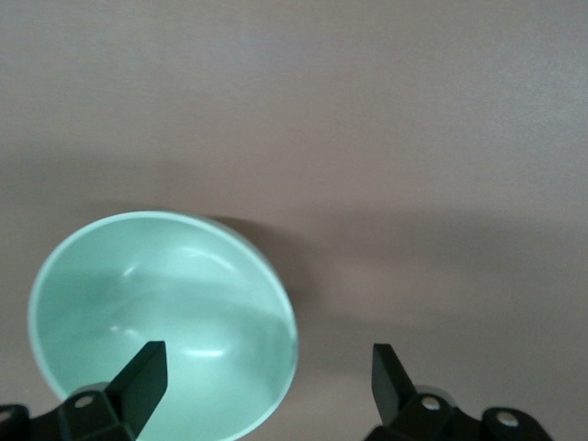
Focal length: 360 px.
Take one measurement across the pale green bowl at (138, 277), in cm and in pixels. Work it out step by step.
Real size ≈ 13.5 cm
Edges: (29, 326), (295, 326)
Size in pixels = 295 − 29 = 266 px
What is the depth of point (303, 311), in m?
0.231
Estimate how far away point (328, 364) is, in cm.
23.9
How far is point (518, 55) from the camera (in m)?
0.188
